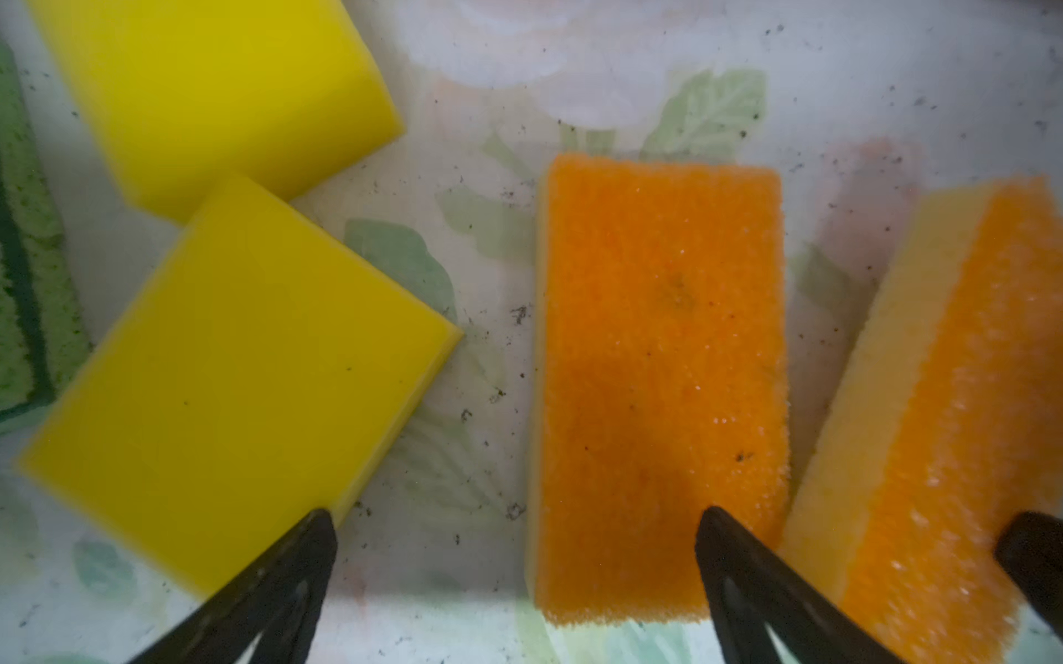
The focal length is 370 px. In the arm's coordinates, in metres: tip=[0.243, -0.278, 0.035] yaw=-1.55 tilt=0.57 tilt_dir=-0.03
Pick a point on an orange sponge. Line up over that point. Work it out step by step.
Orange sponge: pixel (659, 436)
Where the gripper would land: (512, 501)
Offset right in the image ≈ 0.038 m
Offset up in the image ≈ 0.021 m
Image right, in the arm's axes = (cos(yaw), sin(yaw)) = (cos(-1.55), sin(-1.55)) = (0.021, -1.000)
Image up, in the arm's axes = (-sin(yaw), cos(yaw)) = (1.000, 0.021)
Move = offset right × image right + offset up × image up = 0.038 × (0.021, -1.000) + 0.021 × (1.000, 0.021) = (0.022, -0.038) m
Target = tip + move = (0.243, -0.278) + (0.022, -0.038) = (0.265, -0.316) m
Distance to move = √(0.022² + (-0.038)²) = 0.044 m
Lined up already (within 0.02 m)? 0.044 ≥ 0.02, so no
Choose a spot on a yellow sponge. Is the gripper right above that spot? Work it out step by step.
Yellow sponge: pixel (212, 88)
Where the gripper would land: (512, 501)
Offset right in the image ≈ -0.076 m
Offset up in the image ≈ 0.105 m
Image right, in the arm's axes = (cos(yaw), sin(yaw)) = (cos(-1.55), sin(-1.55)) = (0.021, -1.000)
Image up, in the arm's axes = (-sin(yaw), cos(yaw)) = (1.000, 0.021)
Move = offset right × image right + offset up × image up = -0.076 × (0.021, -1.000) + 0.105 × (1.000, 0.021) = (0.103, 0.078) m
Target = tip + move = (0.243, -0.278) + (0.103, 0.078) = (0.346, -0.200) m
Distance to move = √(0.103² + 0.078²) = 0.129 m
Lined up (within 0.02 m)? 0.129 ≥ 0.02, so no
